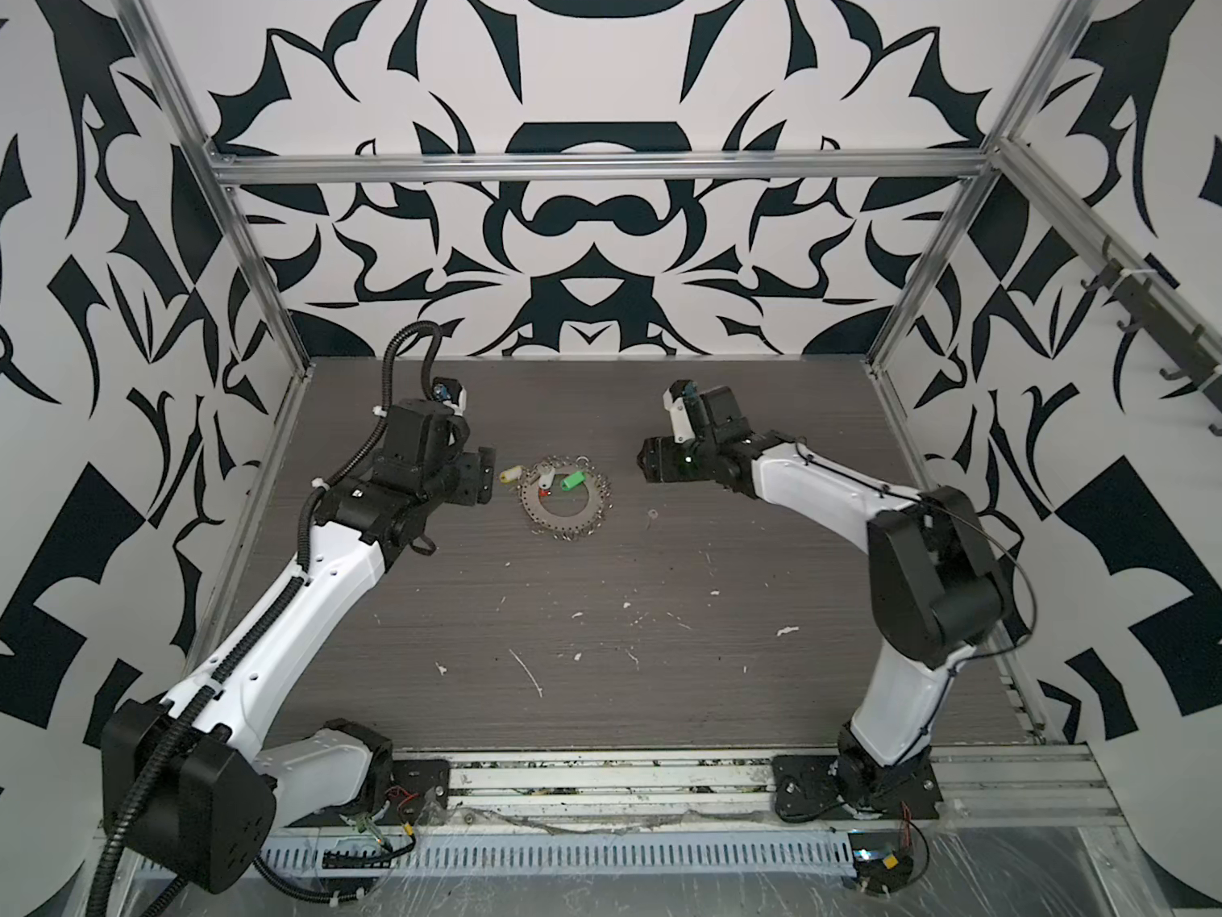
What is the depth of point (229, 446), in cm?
102.2
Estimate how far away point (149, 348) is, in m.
0.834
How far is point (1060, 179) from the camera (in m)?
0.829
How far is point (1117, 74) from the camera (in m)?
0.761
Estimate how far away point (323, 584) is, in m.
0.486
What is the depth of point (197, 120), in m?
0.891
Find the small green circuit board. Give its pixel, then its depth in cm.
(882, 858), 71.9 cm
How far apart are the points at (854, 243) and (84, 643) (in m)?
1.275
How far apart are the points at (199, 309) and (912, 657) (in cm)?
104.8
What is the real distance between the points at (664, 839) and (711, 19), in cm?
103.5
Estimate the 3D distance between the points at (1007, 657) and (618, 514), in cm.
61.5
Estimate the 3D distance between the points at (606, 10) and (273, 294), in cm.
74.2
